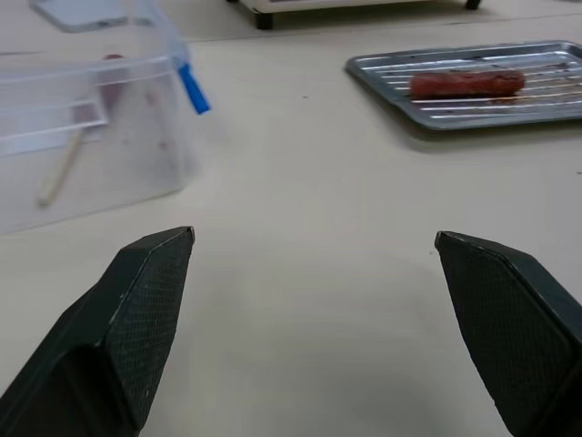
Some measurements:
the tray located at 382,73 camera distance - 295 mm.
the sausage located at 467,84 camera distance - 254 mm.
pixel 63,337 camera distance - 56 mm.
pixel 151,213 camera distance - 172 mm.
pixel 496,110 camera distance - 244 mm.
